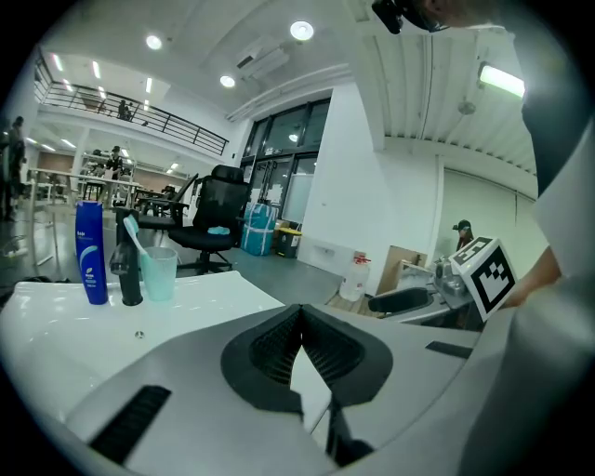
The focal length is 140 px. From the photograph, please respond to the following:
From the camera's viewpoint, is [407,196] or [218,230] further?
[407,196]

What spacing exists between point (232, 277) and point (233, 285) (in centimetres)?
4.3

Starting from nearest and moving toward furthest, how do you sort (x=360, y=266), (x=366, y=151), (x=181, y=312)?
(x=181, y=312)
(x=360, y=266)
(x=366, y=151)

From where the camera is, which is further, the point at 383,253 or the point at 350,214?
the point at 350,214

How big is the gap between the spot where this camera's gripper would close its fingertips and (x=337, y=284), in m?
1.95

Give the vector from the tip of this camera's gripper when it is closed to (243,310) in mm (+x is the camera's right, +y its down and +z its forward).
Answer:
(-131, 112, 169)

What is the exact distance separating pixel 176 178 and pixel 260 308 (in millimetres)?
6997

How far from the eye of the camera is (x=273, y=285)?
4.736ft

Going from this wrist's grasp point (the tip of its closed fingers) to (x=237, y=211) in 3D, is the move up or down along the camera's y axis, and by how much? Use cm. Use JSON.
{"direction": "up", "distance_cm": 30.4}

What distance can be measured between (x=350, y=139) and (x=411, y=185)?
4.763 ft

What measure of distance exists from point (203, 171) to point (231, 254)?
192.64 inches

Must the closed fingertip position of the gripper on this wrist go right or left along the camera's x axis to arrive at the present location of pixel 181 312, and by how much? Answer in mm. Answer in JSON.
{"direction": "left", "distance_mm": 234}

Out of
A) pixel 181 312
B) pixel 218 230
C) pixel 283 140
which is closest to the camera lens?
pixel 181 312

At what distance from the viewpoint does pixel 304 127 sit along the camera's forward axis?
10.815 feet

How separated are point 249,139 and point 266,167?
1.86 m

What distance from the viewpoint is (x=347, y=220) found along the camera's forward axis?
236.9 centimetres

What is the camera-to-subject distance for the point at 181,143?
317.9 cm

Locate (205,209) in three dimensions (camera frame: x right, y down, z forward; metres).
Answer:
(-0.900, -0.266, 1.207)

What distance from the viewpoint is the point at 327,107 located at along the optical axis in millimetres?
3015

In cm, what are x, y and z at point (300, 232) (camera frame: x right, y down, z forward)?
(4.3, -7.8, 270.8)

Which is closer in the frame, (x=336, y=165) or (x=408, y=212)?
(x=408, y=212)

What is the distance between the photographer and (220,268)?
1.41 m

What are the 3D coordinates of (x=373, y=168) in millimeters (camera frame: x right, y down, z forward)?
(1308, -1197, 2146)

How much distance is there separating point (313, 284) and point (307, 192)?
217.7 centimetres

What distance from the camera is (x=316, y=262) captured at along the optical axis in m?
2.48

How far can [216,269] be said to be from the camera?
1154 mm

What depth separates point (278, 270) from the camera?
1.93 meters
